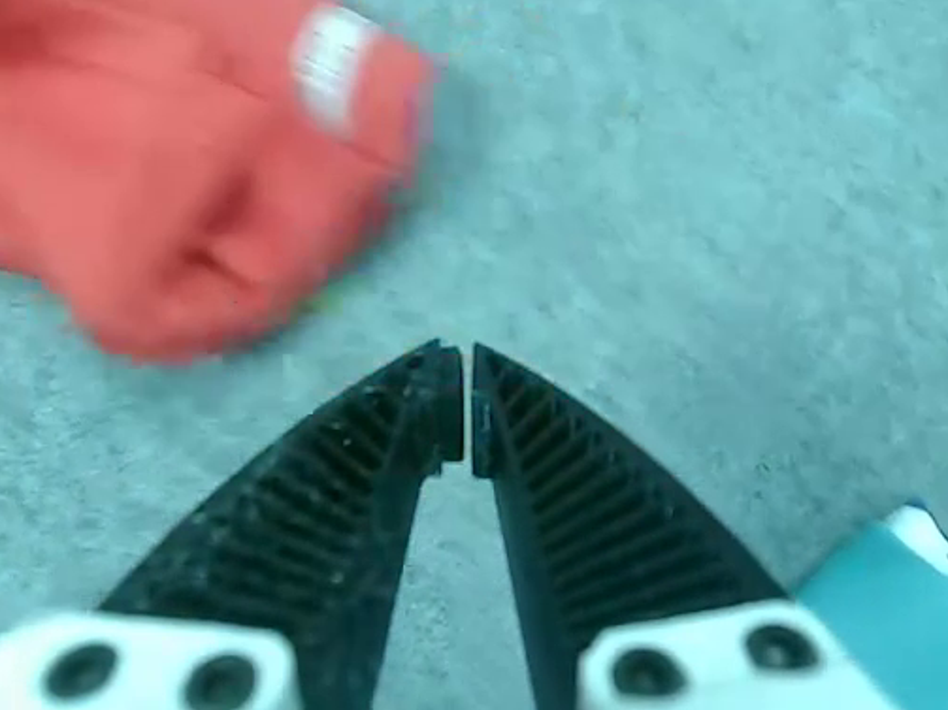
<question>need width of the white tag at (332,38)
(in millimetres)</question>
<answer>19 millimetres</answer>
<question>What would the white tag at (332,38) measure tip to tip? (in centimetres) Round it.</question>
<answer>3 centimetres</answer>
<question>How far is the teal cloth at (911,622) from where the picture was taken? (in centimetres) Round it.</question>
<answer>24 centimetres</answer>
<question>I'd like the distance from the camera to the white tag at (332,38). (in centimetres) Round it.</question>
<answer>24 centimetres</answer>
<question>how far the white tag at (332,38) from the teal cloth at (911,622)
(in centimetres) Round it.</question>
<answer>23 centimetres</answer>
